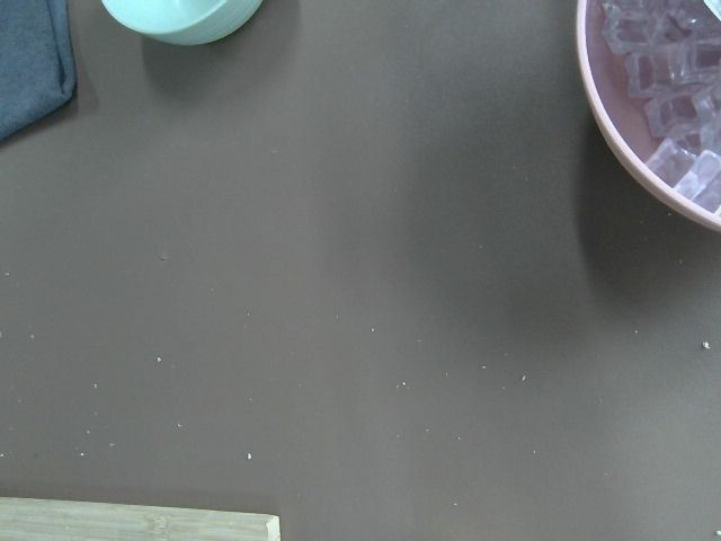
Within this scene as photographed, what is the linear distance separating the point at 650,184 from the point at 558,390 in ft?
0.46

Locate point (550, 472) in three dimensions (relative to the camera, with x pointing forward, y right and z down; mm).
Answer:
(301, 109, 118)

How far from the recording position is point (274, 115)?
37.1 centimetres

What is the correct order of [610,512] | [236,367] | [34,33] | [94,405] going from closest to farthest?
[610,512] → [236,367] → [94,405] → [34,33]

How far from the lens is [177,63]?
0.40 m

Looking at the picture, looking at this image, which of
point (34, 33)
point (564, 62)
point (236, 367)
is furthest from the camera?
point (34, 33)

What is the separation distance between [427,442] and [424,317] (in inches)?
3.05

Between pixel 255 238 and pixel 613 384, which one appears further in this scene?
pixel 255 238

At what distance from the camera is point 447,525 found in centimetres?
31.6

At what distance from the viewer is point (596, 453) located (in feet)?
0.97

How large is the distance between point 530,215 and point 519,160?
0.04m

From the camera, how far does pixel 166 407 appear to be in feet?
1.26

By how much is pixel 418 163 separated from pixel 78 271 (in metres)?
0.28

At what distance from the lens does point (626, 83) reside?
0.28 m

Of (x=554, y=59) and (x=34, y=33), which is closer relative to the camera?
(x=554, y=59)

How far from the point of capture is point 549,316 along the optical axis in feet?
1.01

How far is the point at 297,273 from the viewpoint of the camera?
35.8 centimetres

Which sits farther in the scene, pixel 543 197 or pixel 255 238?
pixel 255 238

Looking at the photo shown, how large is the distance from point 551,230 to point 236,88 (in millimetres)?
244

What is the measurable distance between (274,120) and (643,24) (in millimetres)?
232

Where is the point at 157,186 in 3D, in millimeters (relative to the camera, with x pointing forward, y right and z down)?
(398, -157, -63)

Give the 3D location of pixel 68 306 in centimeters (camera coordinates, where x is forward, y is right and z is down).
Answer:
(41.8, -23.6, 3.0)

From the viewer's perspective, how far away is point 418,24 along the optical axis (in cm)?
34.3
